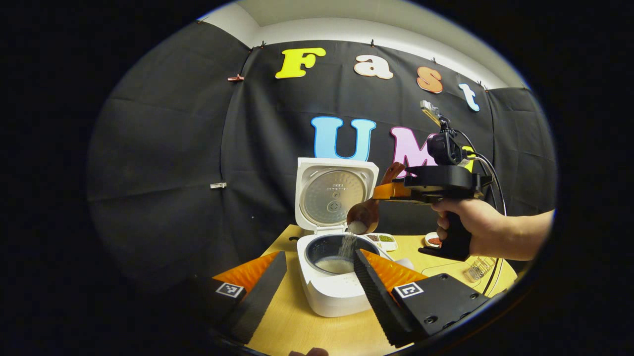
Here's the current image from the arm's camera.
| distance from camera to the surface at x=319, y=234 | 465 mm |
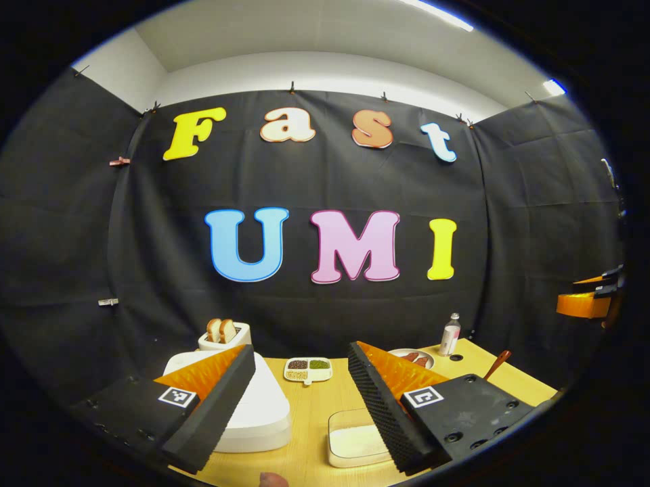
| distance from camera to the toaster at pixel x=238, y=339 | 578 mm |
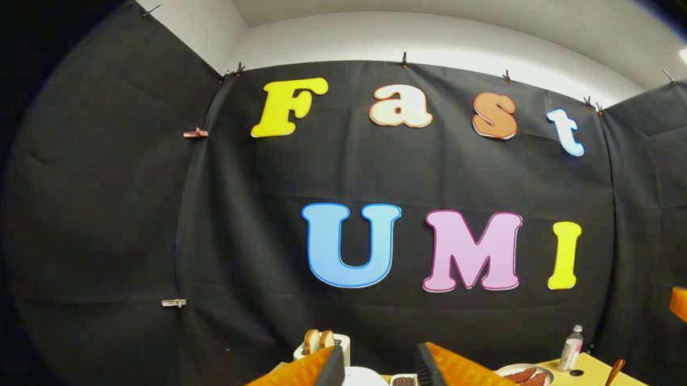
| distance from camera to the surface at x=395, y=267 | 781 mm |
